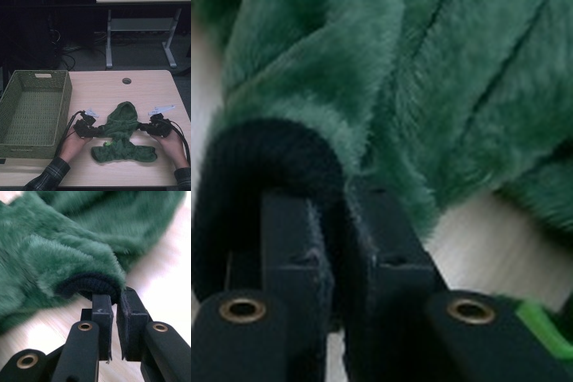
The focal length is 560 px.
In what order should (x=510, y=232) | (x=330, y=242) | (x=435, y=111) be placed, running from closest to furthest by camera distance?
(x=330, y=242) < (x=435, y=111) < (x=510, y=232)

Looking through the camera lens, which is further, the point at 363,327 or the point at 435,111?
the point at 435,111

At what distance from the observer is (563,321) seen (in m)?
0.12

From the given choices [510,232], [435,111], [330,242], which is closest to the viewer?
[330,242]

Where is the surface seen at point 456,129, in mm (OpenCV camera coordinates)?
(15, -13, 124)

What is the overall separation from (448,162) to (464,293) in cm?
5.4

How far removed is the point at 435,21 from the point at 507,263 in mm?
63

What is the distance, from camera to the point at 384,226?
0.08 m

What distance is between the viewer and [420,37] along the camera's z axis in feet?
0.45

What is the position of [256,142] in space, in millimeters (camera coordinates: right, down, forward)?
(-20, -8, 88)

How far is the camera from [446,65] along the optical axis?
0.407 feet

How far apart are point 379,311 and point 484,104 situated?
6.5 cm

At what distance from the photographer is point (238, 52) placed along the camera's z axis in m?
0.11

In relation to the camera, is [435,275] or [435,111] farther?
[435,111]

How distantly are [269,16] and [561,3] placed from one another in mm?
72

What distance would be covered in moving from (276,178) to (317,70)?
22mm

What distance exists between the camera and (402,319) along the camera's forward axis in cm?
7.7

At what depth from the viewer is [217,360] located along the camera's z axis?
0.192 ft

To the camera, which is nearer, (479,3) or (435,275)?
(435,275)

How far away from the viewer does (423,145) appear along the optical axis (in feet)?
0.40

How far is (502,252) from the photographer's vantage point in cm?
15.0

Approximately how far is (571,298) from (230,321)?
0.270ft

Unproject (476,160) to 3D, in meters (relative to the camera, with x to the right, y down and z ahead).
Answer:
(0.020, -0.007, 0.126)
